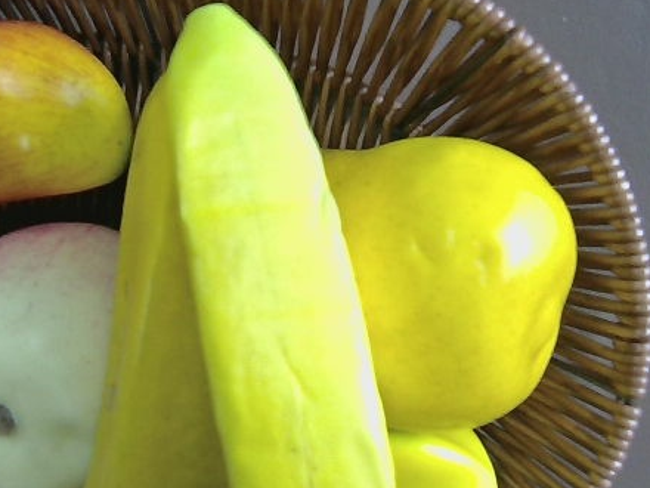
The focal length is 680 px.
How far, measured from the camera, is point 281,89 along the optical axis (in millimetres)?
128

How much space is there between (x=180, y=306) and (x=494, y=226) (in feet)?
0.24

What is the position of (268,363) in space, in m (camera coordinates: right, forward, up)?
(-0.009, 0.113, -0.020)

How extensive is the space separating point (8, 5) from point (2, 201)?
0.213 feet

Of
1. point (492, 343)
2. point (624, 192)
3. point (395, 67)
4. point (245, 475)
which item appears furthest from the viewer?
point (395, 67)

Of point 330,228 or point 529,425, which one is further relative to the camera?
point 529,425

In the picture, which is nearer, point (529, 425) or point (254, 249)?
point (254, 249)

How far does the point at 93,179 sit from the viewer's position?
20.1cm

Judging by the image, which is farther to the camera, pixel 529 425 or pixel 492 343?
pixel 529 425

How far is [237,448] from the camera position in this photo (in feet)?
0.37

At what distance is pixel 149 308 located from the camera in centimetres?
13.1

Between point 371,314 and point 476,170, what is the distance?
4.2 centimetres

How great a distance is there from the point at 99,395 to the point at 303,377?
8.6 centimetres

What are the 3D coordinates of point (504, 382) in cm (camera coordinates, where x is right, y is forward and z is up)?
(4.3, 16.8, -3.3)

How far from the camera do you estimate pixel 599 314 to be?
7.84 inches

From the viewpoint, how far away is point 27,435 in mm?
179

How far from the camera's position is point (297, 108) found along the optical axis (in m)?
0.13

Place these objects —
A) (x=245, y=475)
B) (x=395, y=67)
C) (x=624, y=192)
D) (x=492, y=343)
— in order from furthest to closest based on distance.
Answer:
(x=395, y=67) > (x=624, y=192) > (x=492, y=343) > (x=245, y=475)

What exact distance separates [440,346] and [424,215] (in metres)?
0.03

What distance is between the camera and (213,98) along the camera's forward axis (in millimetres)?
123

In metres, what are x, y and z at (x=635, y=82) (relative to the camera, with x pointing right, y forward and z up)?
(0.095, 0.216, 0.050)

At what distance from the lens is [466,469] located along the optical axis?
7.35 inches

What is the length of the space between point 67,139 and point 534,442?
0.548ft
